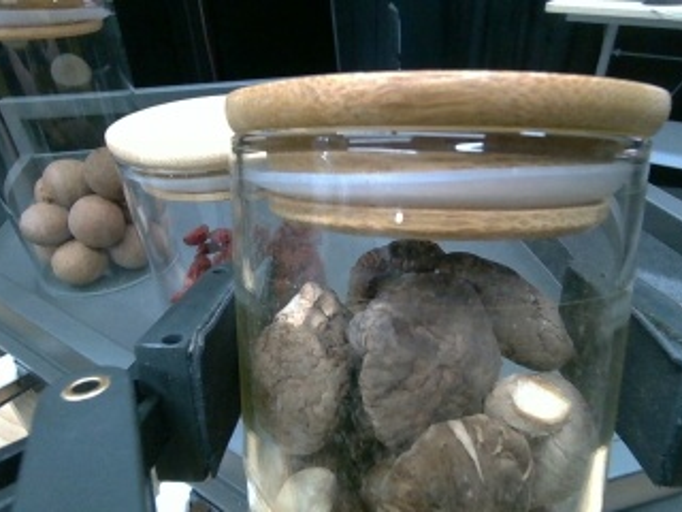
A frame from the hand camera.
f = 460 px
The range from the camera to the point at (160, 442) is 0.07m.
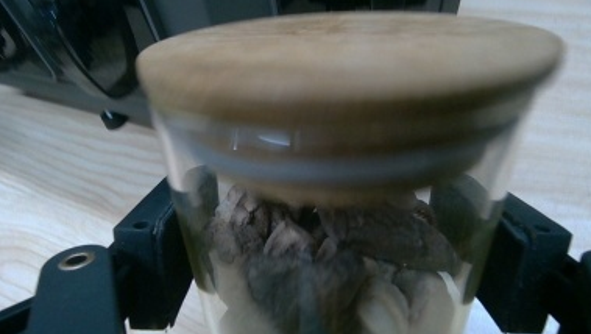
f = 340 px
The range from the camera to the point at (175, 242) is 0.08m.
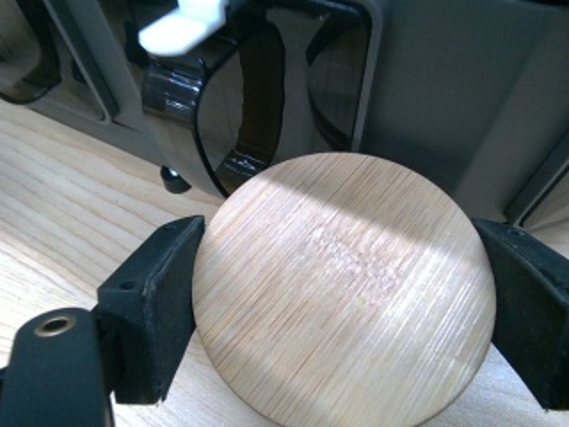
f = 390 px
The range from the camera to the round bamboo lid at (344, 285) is 0.08m.
